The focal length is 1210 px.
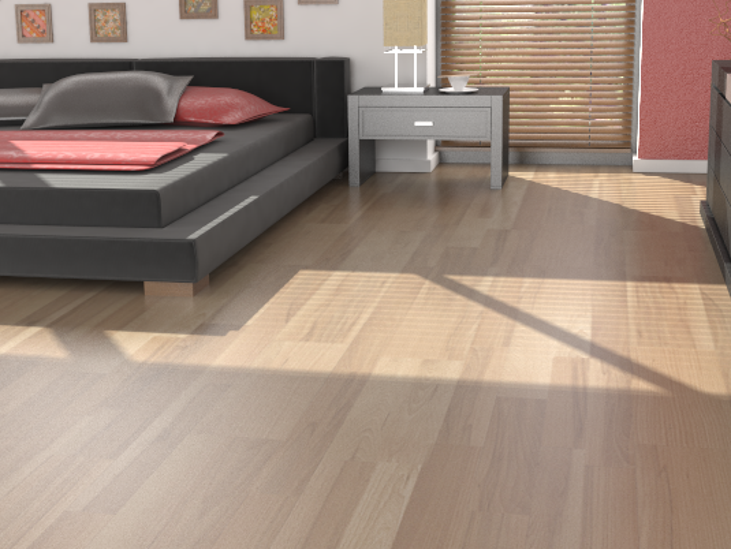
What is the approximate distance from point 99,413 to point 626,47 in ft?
12.9

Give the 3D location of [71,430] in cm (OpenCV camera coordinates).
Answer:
(-64, 34, 265)

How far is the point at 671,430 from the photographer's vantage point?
2.63 meters

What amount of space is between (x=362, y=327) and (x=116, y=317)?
73 cm

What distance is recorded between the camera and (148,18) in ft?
19.8

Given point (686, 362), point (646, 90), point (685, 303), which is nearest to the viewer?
point (686, 362)

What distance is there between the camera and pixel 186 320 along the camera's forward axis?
11.4 feet

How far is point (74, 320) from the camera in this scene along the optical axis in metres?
3.49

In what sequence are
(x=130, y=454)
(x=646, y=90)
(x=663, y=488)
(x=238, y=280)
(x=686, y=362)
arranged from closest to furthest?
(x=663, y=488)
(x=130, y=454)
(x=686, y=362)
(x=238, y=280)
(x=646, y=90)

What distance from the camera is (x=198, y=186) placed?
13.7 ft

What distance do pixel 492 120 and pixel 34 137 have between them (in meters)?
1.99

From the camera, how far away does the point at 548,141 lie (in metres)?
6.11

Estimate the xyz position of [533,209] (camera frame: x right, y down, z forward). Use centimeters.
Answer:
(69, -27, 500)

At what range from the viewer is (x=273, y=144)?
5.11 meters

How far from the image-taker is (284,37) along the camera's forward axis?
5934 millimetres

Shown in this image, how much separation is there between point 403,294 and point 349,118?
1958 mm

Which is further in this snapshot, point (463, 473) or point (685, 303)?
point (685, 303)

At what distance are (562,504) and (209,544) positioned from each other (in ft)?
2.14

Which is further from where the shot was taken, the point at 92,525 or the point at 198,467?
the point at 198,467

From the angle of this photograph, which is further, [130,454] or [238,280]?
[238,280]

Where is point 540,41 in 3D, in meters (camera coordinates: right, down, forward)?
(0.87, -1.16, 6.04)

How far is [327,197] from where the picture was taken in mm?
5338

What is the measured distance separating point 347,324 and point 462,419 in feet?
2.60
